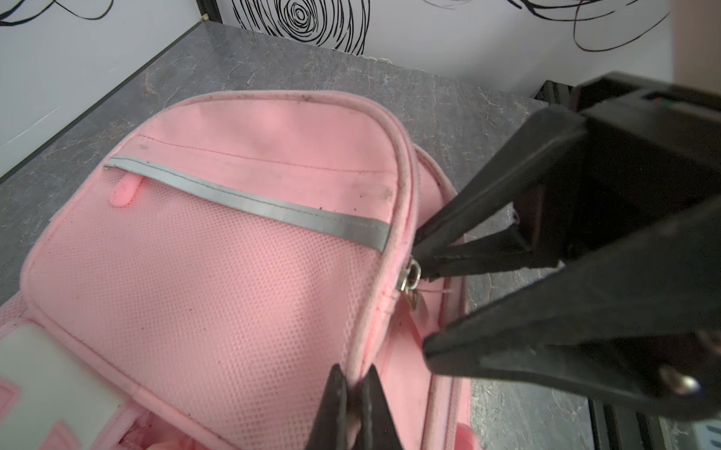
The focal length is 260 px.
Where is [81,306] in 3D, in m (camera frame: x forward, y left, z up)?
(0.134, 0.150, -0.041)

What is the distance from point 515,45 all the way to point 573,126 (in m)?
0.531

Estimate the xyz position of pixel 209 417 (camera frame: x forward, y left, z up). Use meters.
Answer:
(0.099, 0.059, -0.071)

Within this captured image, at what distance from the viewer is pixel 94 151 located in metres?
0.350

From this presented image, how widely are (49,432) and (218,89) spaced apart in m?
0.447

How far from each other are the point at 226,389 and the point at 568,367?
0.122 meters

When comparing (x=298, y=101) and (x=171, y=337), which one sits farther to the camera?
(x=298, y=101)

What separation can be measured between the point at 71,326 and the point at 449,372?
0.609 ft

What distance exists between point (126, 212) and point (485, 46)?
1.959ft

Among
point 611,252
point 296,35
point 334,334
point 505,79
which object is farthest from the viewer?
point 296,35

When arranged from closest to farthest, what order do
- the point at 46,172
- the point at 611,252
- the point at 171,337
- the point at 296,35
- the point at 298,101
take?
the point at 611,252, the point at 171,337, the point at 298,101, the point at 46,172, the point at 296,35

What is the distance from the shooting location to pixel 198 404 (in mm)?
101

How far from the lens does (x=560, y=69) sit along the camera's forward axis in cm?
49.8

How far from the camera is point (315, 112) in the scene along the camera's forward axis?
5.23 inches

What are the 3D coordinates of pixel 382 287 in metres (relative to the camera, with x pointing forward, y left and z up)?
(0.088, -0.007, -0.020)

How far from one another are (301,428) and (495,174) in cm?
11.1

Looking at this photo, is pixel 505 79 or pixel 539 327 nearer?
pixel 539 327

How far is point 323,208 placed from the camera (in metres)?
0.113

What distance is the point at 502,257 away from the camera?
115 millimetres

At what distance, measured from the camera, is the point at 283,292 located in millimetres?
112

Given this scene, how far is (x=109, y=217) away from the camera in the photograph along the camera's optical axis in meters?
0.160

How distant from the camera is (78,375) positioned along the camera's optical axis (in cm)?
12.8

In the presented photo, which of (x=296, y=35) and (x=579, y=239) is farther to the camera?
(x=296, y=35)
